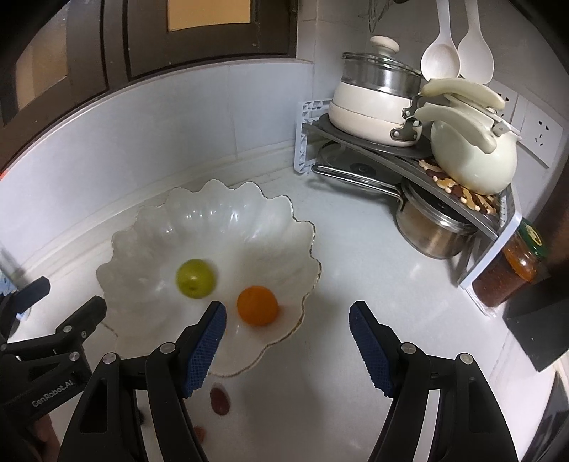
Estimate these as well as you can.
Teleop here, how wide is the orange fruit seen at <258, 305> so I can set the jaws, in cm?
4.3 cm

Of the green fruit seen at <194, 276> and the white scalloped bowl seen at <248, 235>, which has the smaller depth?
the green fruit

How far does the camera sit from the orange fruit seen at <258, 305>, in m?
0.218 m

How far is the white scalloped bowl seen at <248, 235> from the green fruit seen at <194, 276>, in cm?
10.5 cm

